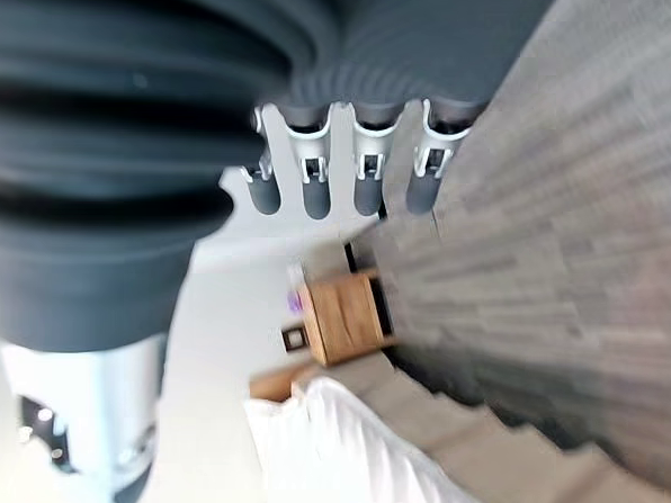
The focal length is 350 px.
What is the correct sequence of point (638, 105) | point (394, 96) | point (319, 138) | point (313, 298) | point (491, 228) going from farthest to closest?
point (313, 298), point (491, 228), point (638, 105), point (319, 138), point (394, 96)

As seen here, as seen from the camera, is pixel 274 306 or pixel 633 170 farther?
pixel 274 306

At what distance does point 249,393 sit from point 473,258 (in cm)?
122.3

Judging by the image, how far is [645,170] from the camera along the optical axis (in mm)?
564

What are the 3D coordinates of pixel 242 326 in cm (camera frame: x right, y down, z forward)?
(-45.1, 36.8, 167.8)

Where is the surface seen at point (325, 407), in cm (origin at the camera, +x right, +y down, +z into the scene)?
(-2.7, 42.7, 93.9)

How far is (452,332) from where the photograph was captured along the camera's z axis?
1.167 meters

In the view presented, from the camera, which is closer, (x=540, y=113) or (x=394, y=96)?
(x=394, y=96)

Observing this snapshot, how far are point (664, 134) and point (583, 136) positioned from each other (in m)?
0.124

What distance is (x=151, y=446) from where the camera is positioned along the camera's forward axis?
10.1cm

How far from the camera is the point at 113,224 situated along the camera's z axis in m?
0.061

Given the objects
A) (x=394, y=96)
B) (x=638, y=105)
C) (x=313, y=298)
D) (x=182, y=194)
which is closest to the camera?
(x=182, y=194)

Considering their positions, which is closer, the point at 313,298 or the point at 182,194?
the point at 182,194

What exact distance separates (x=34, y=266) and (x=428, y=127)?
0.117 meters

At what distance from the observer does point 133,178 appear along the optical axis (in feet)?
0.200

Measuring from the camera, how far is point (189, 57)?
0.176ft

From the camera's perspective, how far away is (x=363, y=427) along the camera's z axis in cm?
81.9

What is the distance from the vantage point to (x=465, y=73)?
0.090m

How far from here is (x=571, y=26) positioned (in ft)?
2.031

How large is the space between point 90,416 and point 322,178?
116mm

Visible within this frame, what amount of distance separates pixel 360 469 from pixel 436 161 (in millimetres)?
718

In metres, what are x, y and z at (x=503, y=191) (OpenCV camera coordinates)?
(0.384, -0.134, 0.837)

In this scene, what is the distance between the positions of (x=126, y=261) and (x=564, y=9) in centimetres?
80.4
